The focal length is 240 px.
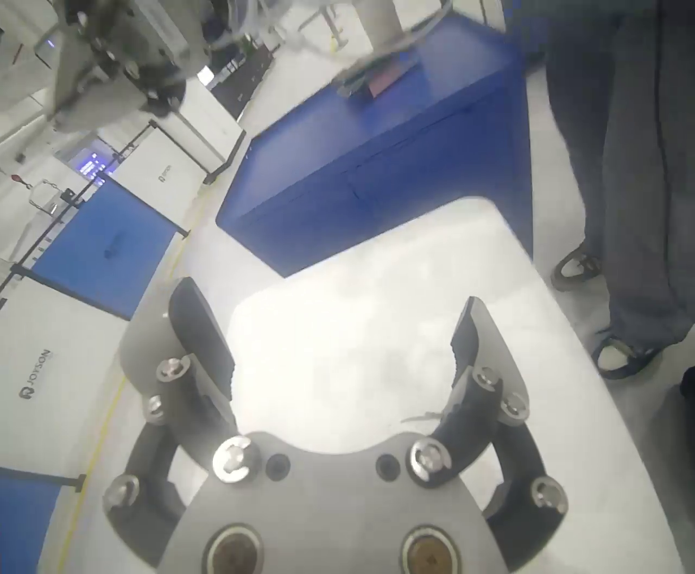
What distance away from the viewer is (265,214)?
52.3 centimetres

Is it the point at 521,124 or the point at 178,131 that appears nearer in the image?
the point at 521,124

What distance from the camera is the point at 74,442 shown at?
1.72 m

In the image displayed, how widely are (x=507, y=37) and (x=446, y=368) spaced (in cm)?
45.5

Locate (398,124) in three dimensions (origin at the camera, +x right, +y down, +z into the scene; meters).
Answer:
(0.101, -0.251, 0.381)

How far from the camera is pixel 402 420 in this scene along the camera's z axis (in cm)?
31.2

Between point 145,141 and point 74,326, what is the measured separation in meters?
2.40

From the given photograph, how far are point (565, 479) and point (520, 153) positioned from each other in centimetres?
45.9

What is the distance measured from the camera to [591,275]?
0.74 m

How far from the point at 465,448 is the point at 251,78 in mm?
4875

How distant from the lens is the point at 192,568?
0.143 feet

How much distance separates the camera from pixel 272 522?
1.90 inches

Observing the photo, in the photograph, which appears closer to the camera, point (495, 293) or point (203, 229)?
point (495, 293)

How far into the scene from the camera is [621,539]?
181 millimetres

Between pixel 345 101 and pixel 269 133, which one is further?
pixel 269 133

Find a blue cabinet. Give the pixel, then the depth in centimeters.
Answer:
(380, 142), 40.2 centimeters

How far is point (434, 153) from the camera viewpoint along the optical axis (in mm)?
412

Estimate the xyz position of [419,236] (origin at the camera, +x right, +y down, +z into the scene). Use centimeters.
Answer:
(15.6, -8.9, 44.5)
